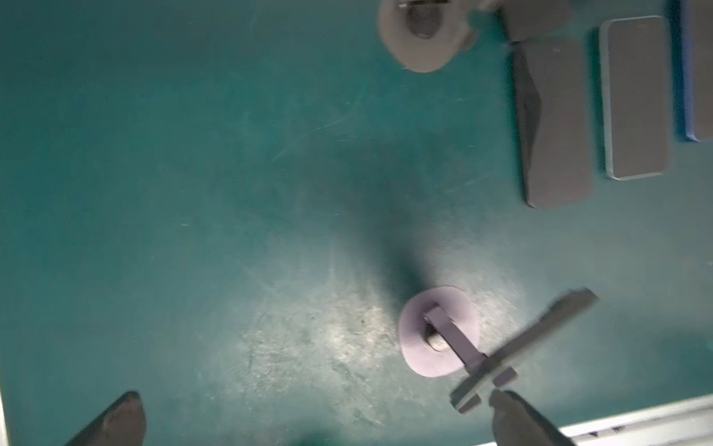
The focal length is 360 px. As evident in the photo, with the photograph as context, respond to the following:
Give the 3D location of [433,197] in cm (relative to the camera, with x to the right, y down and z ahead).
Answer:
(7.1, -2.4, 34.9)

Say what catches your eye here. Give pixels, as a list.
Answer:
- phone [530,342]

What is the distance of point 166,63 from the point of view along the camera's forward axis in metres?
0.283

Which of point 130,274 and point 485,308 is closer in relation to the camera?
point 130,274

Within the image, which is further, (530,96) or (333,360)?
(530,96)

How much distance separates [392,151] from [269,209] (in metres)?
0.124

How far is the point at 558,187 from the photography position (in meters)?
0.377

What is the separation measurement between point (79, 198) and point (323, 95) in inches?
8.83

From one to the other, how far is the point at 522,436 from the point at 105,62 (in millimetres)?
350

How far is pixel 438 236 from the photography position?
35.4cm

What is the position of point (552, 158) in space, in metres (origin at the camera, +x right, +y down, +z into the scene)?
(0.191, -0.059, 0.372)

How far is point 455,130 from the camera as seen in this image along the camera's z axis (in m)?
0.349

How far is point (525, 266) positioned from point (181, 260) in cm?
33.1

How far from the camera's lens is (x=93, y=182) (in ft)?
0.905

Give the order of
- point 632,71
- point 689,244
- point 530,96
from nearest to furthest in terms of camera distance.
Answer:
1. point 530,96
2. point 632,71
3. point 689,244

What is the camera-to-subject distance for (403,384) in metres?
0.357

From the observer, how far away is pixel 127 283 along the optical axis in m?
0.288

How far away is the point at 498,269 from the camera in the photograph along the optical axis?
372 mm
